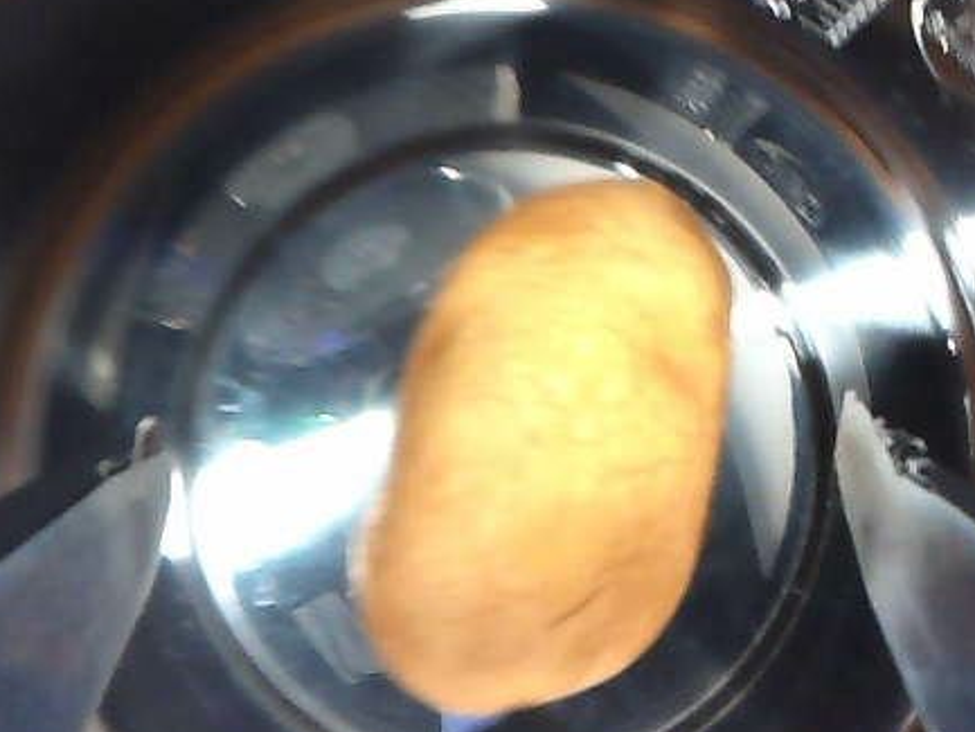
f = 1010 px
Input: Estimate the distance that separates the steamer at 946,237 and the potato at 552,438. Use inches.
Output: Roughly 3.3 inches.
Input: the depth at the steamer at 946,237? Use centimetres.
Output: Roughly 17.8 centimetres.
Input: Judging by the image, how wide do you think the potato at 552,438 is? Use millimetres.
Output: Roughly 48 millimetres.
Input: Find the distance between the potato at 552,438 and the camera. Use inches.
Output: Roughly 5.5 inches.
